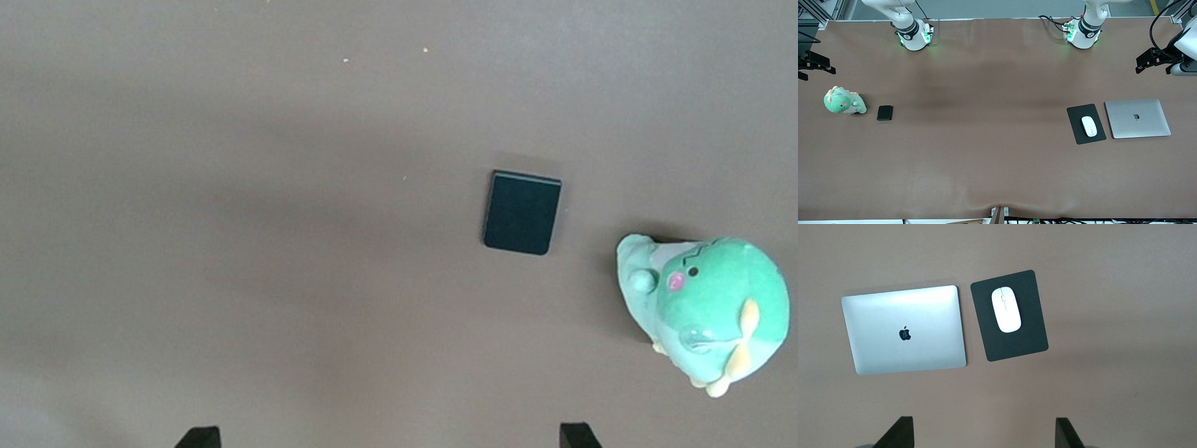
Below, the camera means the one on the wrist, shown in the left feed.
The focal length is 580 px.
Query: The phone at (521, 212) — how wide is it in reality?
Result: 2.9 inches
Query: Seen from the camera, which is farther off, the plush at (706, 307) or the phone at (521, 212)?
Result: the phone
